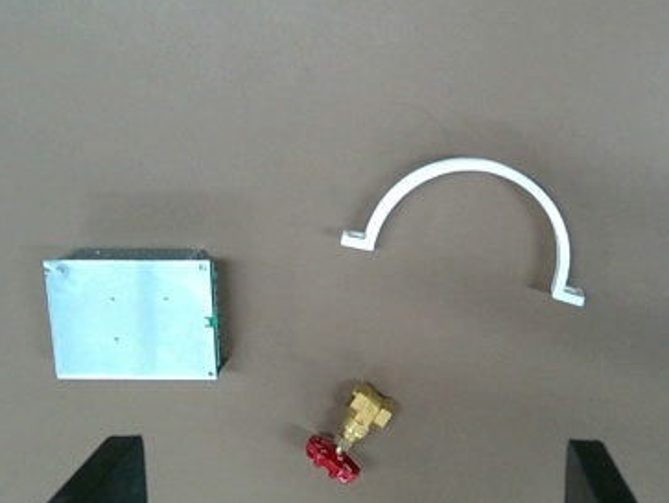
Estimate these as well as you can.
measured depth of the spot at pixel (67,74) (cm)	57.2
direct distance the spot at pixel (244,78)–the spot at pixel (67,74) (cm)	13.9
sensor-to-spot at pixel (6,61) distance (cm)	57.3
